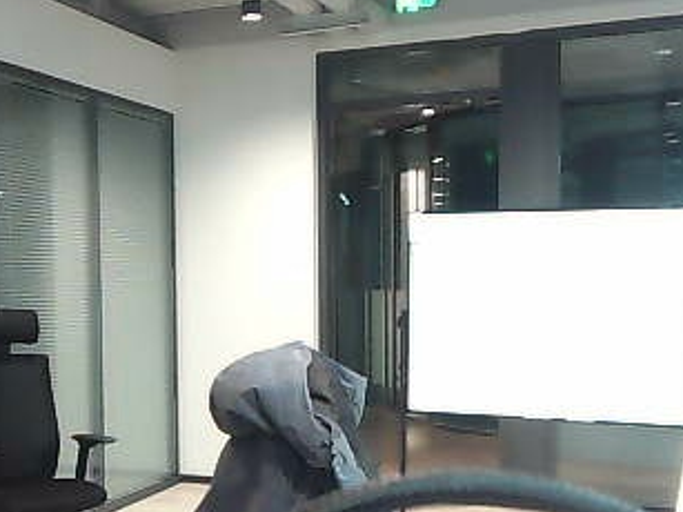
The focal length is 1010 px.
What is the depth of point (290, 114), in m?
4.827
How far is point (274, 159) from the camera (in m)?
4.861
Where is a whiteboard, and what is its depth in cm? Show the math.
Location: (543, 312)
Opposite edges: (557, 212), (557, 419)
Apparent span = 419 - 212 = 207 px
Real span ≈ 59.5 cm
Distance from the camera = focal length * real span / apparent span = 1010 * 59.5 / 207 = 290.3 cm
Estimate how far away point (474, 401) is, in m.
2.980
